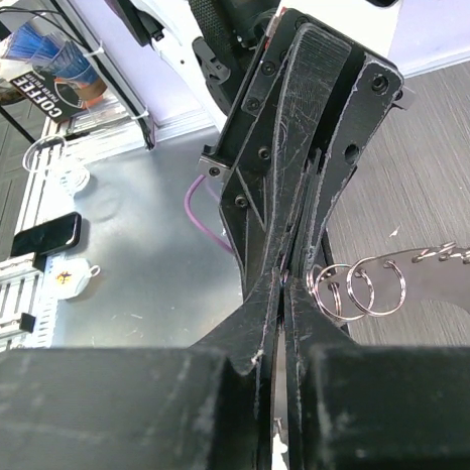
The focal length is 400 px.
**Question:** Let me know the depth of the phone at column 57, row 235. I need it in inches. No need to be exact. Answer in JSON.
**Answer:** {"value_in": 29}

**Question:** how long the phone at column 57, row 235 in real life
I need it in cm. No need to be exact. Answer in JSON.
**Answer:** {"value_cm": 15}

